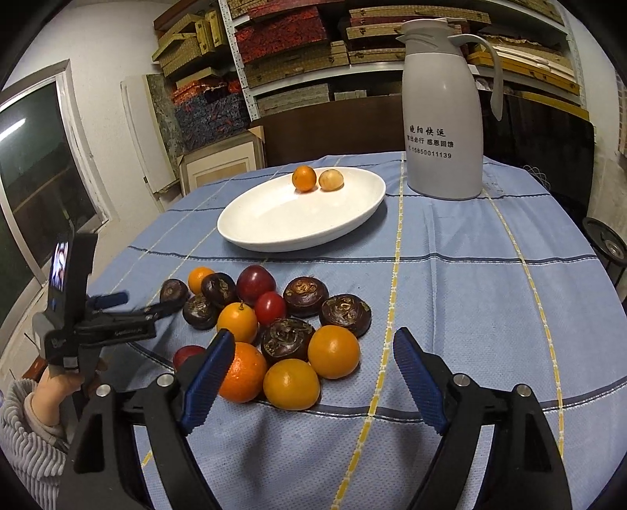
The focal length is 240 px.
Is it pixel (x=126, y=155) or pixel (x=232, y=191) that's farther from the camera? Pixel (x=126, y=155).
How far does the camera sit from pixel (x=192, y=259)? (in inches) About 13.6 inches.
For the log: distance between pixel (x=147, y=436) and pixel (x=232, y=191)? (in inches) About 21.7 inches.
How far does pixel (x=192, y=259) sit from pixel (x=360, y=90)? (in inches) About 44.3 inches.
